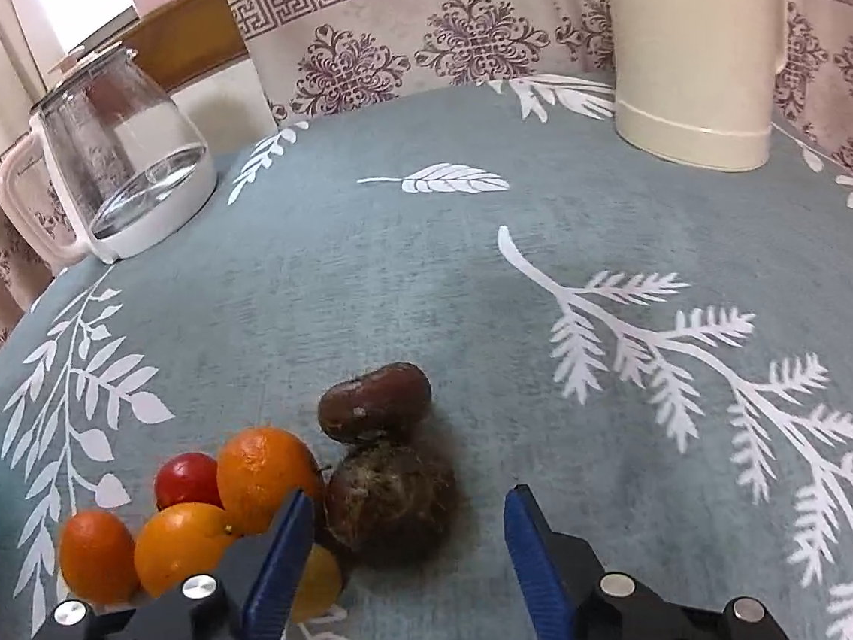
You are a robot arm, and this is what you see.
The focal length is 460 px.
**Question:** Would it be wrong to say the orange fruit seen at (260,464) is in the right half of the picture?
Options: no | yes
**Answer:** yes

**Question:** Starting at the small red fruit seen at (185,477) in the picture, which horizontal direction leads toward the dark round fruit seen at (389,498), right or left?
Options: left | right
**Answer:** right

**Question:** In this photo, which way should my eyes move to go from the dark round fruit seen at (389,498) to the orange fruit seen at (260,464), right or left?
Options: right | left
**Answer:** left

